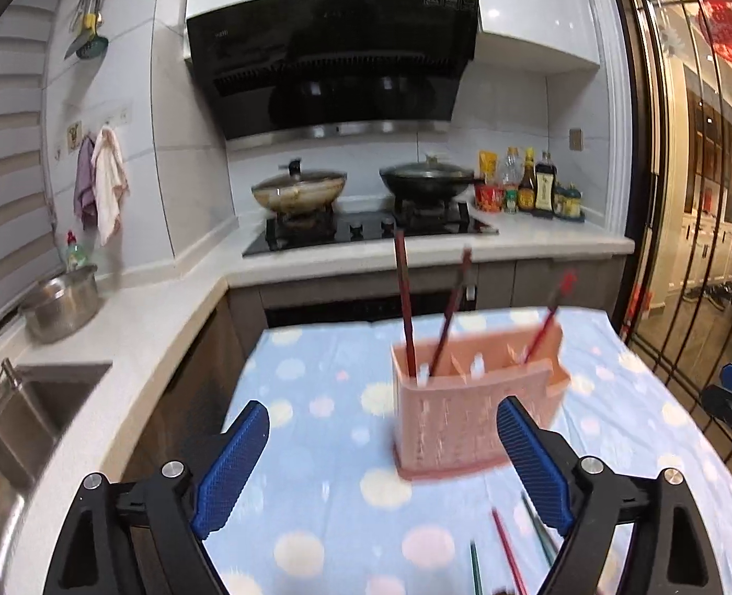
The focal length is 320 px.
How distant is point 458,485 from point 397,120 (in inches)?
47.28

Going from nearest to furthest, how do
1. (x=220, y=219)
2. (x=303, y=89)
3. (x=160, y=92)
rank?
(x=160, y=92)
(x=303, y=89)
(x=220, y=219)

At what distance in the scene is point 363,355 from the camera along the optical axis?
1.660ft

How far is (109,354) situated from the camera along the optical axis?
449 mm

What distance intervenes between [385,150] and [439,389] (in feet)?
3.87

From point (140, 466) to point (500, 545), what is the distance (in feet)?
1.51

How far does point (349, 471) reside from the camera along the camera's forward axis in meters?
0.32

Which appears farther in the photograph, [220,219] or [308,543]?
[220,219]

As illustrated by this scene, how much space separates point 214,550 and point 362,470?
0.620ft

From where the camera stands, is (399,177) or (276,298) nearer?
(276,298)

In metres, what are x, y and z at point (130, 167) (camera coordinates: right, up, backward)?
(-0.613, 0.343, -0.620)

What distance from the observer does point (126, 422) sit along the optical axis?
312 mm

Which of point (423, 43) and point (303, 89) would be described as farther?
point (303, 89)

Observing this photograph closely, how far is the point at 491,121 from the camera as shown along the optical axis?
118.2 cm

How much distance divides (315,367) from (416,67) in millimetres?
1002

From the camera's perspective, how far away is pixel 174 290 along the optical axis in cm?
69.2

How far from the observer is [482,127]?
1.19 m

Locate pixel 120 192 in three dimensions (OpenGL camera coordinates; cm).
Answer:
(-64.6, 28.2, -63.1)

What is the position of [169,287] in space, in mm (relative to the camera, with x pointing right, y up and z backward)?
(-505, 30, -716)

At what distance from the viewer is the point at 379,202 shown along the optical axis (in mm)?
1284

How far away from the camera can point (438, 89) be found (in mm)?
983

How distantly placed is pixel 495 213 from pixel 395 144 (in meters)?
0.49

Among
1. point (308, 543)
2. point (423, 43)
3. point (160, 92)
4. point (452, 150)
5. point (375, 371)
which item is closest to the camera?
point (308, 543)
